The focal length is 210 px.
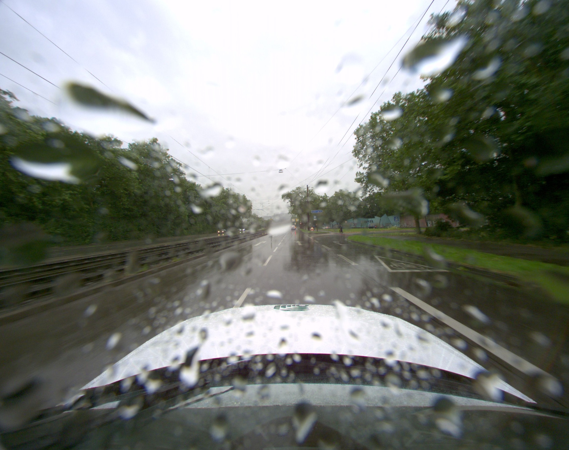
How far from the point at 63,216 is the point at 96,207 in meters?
4.04

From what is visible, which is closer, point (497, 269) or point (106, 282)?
point (106, 282)

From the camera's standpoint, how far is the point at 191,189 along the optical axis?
191ft

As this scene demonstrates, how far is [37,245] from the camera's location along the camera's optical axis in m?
21.6

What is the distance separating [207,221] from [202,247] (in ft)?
178

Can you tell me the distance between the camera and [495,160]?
1815 centimetres

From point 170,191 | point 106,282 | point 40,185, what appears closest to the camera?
point 106,282

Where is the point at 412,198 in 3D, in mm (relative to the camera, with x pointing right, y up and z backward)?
(14252, 2829, -24478)

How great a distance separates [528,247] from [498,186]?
5.33 metres

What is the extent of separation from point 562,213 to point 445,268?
8.62 meters

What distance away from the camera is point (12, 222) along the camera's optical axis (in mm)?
19875

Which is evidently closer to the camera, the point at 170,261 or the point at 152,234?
the point at 170,261

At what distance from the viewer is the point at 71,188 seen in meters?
24.5

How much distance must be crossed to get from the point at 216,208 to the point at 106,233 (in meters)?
41.6

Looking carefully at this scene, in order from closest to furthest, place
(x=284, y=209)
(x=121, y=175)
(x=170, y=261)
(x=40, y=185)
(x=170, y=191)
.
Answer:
(x=170, y=261) < (x=40, y=185) < (x=121, y=175) < (x=170, y=191) < (x=284, y=209)

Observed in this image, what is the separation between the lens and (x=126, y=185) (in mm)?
30933

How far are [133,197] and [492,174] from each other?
43160mm

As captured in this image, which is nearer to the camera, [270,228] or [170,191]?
[170,191]

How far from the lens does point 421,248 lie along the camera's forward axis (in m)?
11.0

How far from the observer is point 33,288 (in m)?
5.73

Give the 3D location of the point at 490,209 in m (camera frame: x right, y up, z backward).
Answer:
(14.88, 1.00, -15.70)

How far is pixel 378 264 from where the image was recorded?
323 inches

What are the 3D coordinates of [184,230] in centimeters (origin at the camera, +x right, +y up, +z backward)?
(-2517, -170, -5128)
